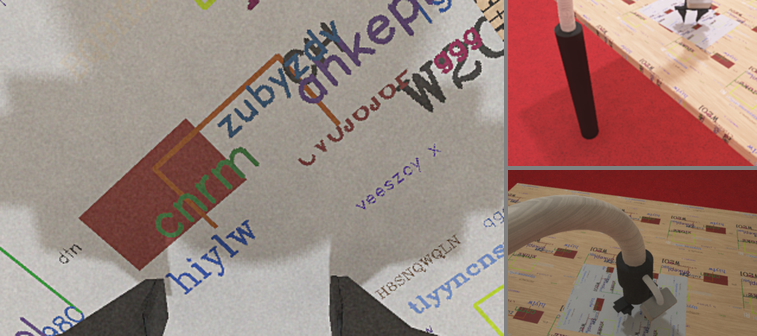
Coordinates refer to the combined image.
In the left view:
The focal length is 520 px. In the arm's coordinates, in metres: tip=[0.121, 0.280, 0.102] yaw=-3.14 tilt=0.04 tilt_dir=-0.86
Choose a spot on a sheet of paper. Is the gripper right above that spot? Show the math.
Sheet of paper: at (205, 159)
Going straight down, the gripper lands at: (249, 286)
Offset right in the image: about -0.009 m
Offset up in the image: about 0.035 m
Image right, in the arm's axes = (cos(yaw), sin(yaw)) = (cos(-3.14), sin(-3.14)) = (-1.000, -0.002)
Image up, in the arm's axes = (-sin(yaw), cos(yaw)) = (0.002, -1.000)
Move = offset right * image right + offset up * image up = -0.009 * (-1.000, -0.002) + 0.035 * (0.002, -1.000) = (0.009, -0.035) m
Target = tip + move = (0.121, 0.280) + (0.009, -0.035) = (0.130, 0.245) m
Distance to move = sqrt(0.009^2 + (-0.035)^2) = 0.036 m
Lined up (within 0.02 m)? 0.036 >= 0.02, so no
